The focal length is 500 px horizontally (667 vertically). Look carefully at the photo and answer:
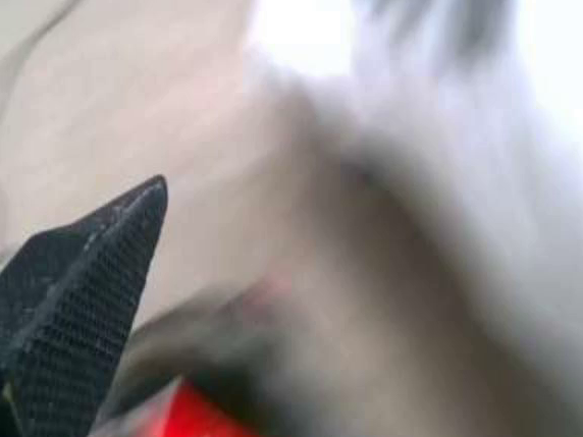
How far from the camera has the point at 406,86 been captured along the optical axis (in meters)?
0.338

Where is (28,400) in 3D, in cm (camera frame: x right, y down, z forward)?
(-3.7, 1.9, 7.5)

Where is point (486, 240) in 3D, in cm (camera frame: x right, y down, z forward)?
(12.5, 1.1, 30.7)

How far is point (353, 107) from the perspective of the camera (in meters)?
0.387

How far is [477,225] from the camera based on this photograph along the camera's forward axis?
0.310m

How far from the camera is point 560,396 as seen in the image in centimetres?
30.9

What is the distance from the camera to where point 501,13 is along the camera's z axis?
11.08 inches

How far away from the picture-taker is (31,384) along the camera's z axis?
0.076 m

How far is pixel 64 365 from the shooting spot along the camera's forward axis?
8.3 cm

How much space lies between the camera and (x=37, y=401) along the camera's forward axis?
3.04 inches

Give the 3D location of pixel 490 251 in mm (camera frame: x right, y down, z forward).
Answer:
(128, 16, 307)

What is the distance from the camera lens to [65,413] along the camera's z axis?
0.085m
